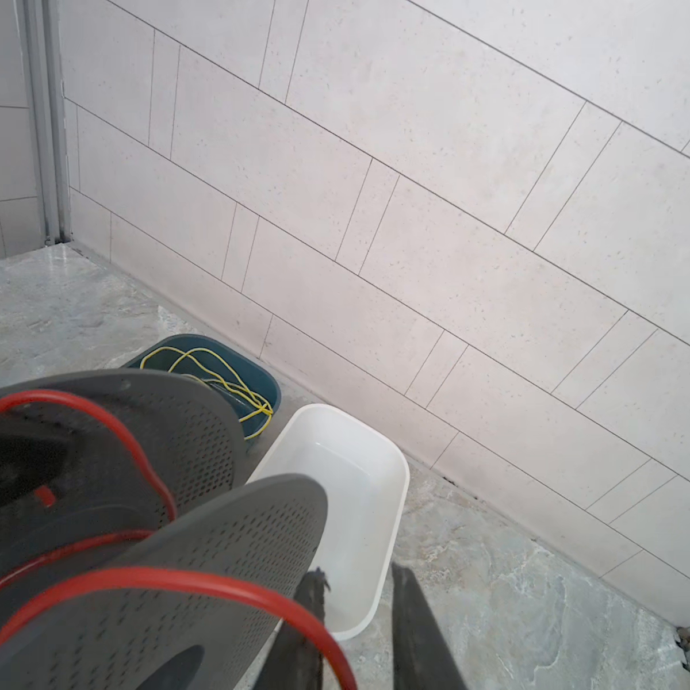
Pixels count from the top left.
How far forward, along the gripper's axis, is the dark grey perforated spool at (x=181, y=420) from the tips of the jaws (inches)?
3.1 in.

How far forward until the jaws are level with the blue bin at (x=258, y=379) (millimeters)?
389 mm.

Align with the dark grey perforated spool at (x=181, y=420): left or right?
Left.

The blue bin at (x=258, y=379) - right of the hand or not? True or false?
False.

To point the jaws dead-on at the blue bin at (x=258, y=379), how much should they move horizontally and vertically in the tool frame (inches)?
Left 5.0 in / down 6.0 in.

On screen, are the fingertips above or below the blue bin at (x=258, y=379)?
Below.

